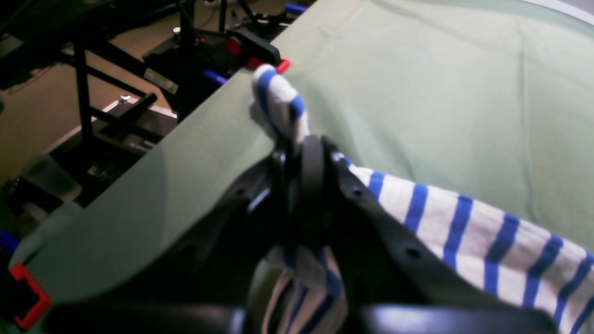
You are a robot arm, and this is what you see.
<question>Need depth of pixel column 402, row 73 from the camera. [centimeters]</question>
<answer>The depth is 32.8 cm.</answer>
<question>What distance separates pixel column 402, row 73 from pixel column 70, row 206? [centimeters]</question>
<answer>About 40.3 cm apart.</answer>
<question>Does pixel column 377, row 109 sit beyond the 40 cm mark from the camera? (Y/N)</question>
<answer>N</answer>
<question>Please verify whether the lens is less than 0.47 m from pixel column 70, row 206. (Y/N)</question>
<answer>Y</answer>
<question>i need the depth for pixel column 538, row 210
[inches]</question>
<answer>The camera is 7.4 in from pixel column 538, row 210.</answer>
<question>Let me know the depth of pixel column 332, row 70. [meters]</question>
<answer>Its depth is about 0.350 m.</answer>
